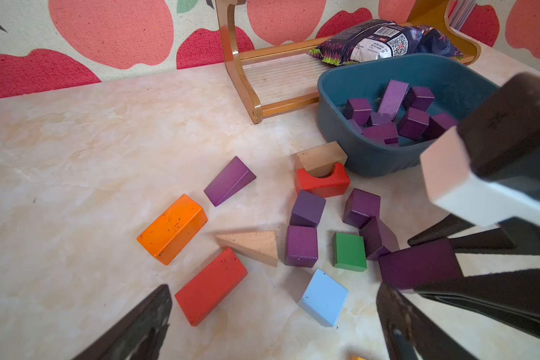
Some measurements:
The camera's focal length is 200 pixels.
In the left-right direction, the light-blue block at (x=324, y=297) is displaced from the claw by 44 millimetres right.
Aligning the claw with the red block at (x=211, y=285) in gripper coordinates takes 54 millimetres left and 77 millimetres down.
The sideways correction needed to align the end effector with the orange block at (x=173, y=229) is 96 millimetres left.
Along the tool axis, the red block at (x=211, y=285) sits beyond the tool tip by 61 millimetres.
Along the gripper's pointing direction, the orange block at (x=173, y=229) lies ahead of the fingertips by 93 millimetres.
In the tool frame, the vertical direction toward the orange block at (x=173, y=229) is down.
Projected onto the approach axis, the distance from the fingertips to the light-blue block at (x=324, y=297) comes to 45 millimetres.
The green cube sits 138 millimetres from the gripper's fingertips.
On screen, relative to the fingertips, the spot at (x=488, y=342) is lower.
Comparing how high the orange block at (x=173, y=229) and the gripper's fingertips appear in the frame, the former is higher.
